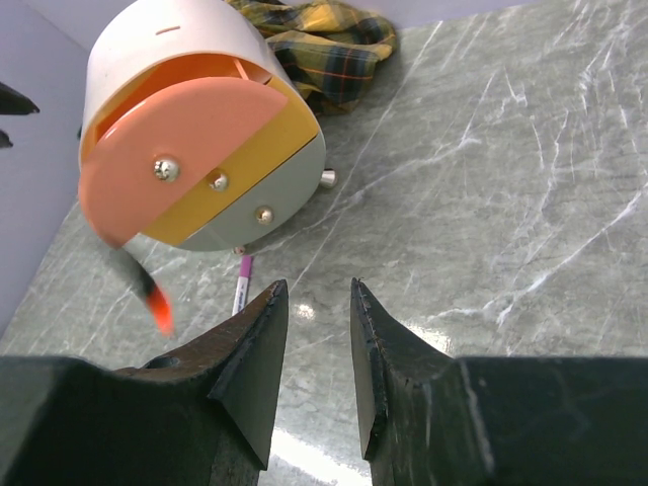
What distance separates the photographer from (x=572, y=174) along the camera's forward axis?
1.207ft

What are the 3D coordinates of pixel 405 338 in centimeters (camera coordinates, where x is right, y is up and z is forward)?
(1.7, -2.2, 9.1)

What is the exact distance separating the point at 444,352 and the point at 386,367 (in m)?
0.31

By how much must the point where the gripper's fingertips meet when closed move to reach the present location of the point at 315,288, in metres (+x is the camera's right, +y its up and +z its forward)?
(-0.013, -0.036, 0.313)

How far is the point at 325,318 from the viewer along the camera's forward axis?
0.44 meters

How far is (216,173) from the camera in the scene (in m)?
0.40

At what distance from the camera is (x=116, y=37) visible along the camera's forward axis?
0.39 m

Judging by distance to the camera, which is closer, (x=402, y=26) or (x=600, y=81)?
(x=600, y=81)

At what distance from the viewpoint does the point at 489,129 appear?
0.43m

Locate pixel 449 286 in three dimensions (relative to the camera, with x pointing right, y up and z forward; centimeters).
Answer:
(11.4, -4.4, 38.5)

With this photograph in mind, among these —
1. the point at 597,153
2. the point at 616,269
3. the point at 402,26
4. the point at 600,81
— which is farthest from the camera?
the point at 402,26

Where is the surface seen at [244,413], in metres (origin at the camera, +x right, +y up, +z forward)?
(-0.019, -0.037, 0.085)

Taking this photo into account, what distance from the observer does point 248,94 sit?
0.31 metres

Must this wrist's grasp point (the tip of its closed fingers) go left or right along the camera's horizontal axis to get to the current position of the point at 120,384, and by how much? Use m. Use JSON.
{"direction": "left", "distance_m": 0.017}

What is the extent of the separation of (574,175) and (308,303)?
30.0 cm

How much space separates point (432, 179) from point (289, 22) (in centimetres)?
34.4

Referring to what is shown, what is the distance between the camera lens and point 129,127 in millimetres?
298

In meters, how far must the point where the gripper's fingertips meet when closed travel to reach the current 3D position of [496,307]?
0.26

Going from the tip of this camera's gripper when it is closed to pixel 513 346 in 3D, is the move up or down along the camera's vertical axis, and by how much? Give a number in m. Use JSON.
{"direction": "down", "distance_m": 0.072}

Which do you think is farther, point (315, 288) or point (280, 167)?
point (315, 288)

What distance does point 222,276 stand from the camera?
0.55 m

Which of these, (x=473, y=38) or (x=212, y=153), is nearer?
(x=212, y=153)

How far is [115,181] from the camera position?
326 millimetres

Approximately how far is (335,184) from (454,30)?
254mm

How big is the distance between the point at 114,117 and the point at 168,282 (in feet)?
1.05

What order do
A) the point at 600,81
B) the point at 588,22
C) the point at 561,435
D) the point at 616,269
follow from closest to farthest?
1. the point at 561,435
2. the point at 616,269
3. the point at 600,81
4. the point at 588,22

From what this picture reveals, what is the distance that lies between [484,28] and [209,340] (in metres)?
0.54
